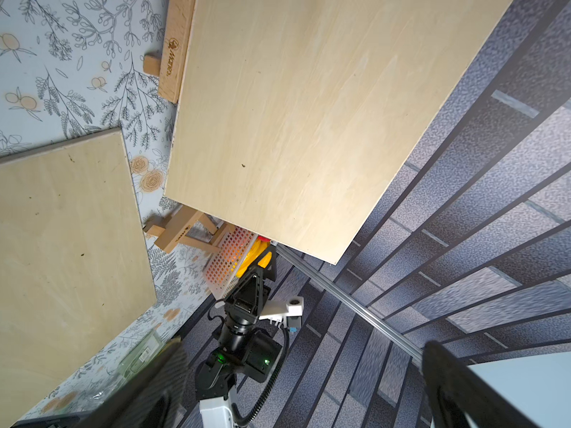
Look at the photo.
**Question:** Shift needed to aim at the plywood board located at (318, 85), excluding any forward motion, in cm?
**Answer:** Right by 1.8 centimetres and up by 8.6 centimetres.

**Question:** Left or right: which way must the jaws travel to line up with the wooden easel located at (170, 228)?
**Answer:** Left.

**Question:** What's the remaining forward stroke to the plywood board located at (318, 85), in cm?
**Answer:** About 21.9 centimetres.

**Question:** Determine if the end effector, advanced 50 centimetres along its pointing direction, would still be short of the wooden easel located at (170, 228). Write 1 for yes and 0 for no.
**Answer:** 0

